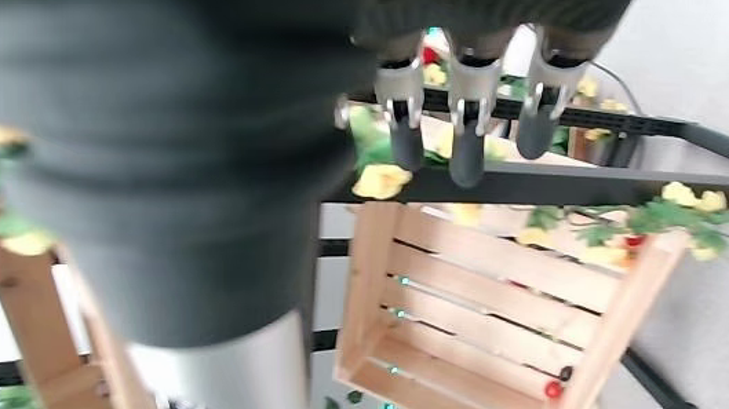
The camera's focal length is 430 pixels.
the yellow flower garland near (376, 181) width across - 25 millimeters
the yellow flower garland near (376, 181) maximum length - 40 millimeters
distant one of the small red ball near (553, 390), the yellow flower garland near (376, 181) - The small red ball
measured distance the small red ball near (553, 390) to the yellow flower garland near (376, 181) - 576 millimeters
